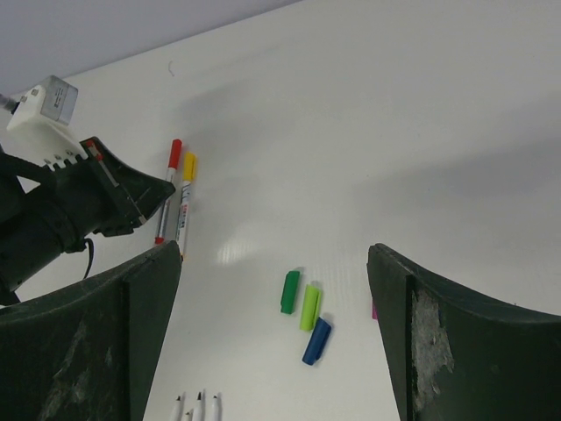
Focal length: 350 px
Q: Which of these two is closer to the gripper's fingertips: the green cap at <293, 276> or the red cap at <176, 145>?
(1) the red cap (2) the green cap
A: (2)
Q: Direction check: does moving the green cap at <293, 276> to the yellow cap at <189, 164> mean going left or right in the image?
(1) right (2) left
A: (2)
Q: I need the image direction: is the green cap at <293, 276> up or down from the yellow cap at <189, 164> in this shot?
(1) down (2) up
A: (1)
